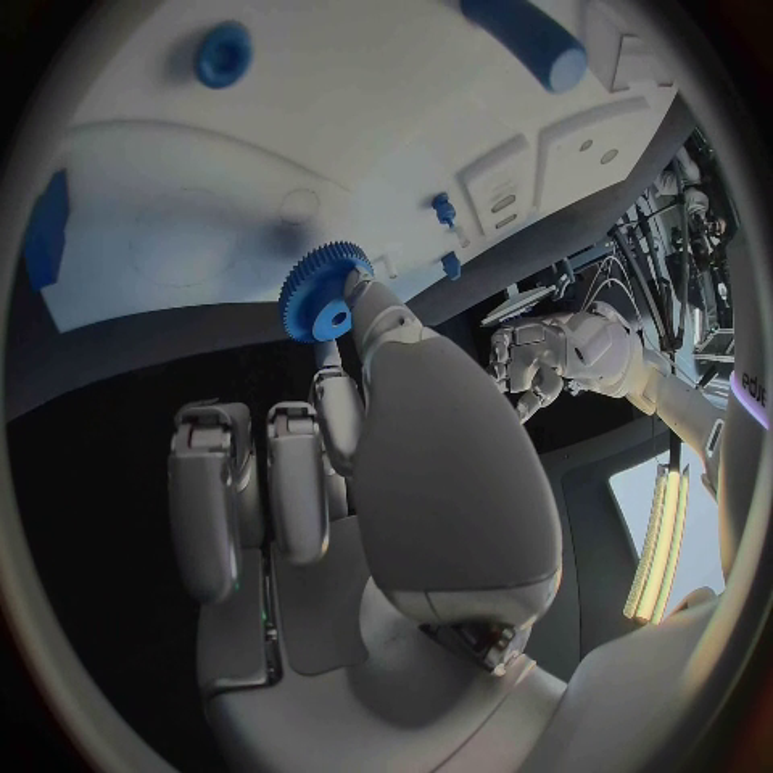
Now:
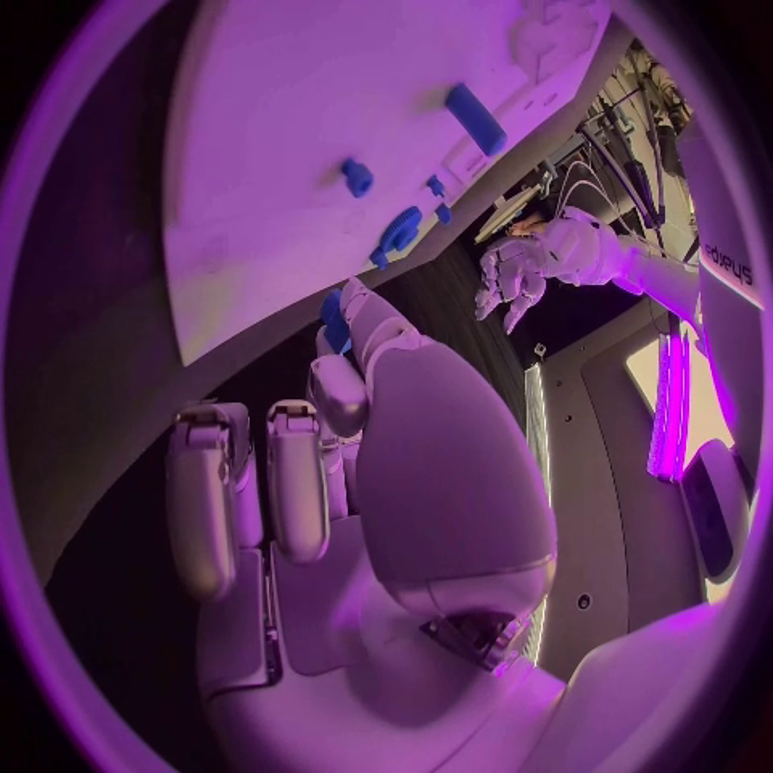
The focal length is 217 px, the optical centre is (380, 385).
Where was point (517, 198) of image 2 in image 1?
[529, 294]
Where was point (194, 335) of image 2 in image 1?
[65, 296]
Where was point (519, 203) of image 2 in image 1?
[530, 300]
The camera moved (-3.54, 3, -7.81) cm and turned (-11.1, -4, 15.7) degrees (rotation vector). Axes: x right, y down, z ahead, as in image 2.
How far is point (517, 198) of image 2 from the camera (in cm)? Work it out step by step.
Match in image 1: (529, 294)
Lens distortion: too large to triangulate
Depth by eye ~ 110.4 cm
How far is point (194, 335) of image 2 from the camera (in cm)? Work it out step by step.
Match in image 1: (65, 296)
Lens distortion: too large to triangulate
Depth by eye ~ 11.7 cm
